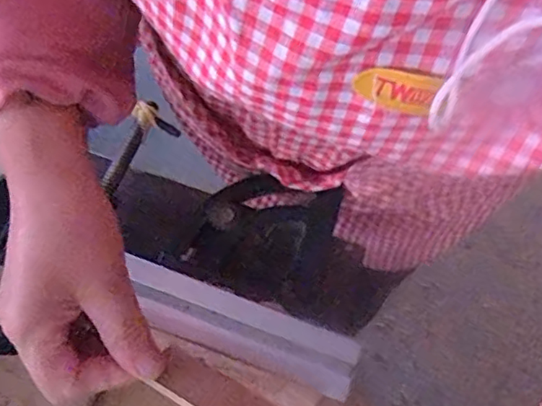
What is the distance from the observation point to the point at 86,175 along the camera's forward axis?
10.88 inches

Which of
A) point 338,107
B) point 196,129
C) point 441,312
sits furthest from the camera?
point 196,129

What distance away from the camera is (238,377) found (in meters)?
0.368

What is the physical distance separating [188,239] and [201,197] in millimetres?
42

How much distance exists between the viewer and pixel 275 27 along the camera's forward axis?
0.641 ft

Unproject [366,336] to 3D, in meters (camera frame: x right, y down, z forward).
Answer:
(0.063, 0.089, 0.390)

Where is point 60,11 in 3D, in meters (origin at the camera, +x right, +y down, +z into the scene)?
(-0.106, -0.097, 0.271)

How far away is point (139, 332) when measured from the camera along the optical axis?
28.0cm

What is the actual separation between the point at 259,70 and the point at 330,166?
0.570 ft

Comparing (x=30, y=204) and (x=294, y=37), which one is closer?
(x=294, y=37)

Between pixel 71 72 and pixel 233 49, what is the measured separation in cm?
10.3

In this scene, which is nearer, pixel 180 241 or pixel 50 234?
pixel 50 234

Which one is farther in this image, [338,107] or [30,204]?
[30,204]

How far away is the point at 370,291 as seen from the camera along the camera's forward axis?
0.408 meters

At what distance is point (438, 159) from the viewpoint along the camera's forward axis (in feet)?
0.831

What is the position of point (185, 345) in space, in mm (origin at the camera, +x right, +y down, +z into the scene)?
(-57, 94, 374)

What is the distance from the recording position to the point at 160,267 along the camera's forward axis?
0.398m

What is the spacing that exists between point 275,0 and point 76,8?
0.140 m

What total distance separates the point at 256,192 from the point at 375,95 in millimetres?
256

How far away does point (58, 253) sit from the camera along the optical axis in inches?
10.36

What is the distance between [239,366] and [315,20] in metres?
0.252

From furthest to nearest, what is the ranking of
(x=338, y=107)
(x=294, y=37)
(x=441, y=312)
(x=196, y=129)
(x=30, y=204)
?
(x=196, y=129)
(x=441, y=312)
(x=30, y=204)
(x=338, y=107)
(x=294, y=37)

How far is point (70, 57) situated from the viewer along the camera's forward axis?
0.272 meters
